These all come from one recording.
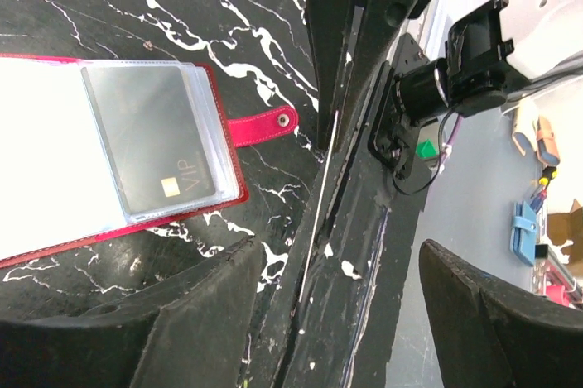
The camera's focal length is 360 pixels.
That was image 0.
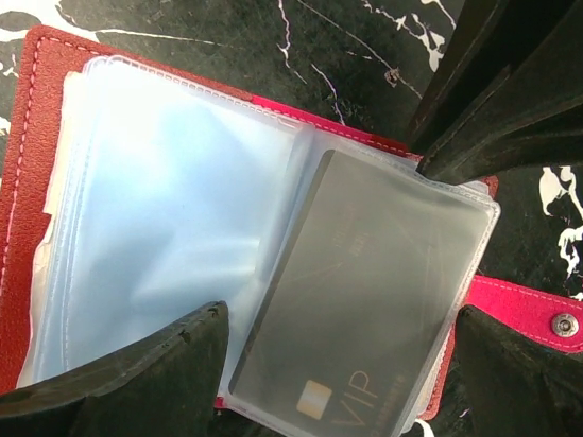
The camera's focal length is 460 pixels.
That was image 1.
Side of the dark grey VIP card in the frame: right.
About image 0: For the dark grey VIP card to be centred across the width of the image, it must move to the right.
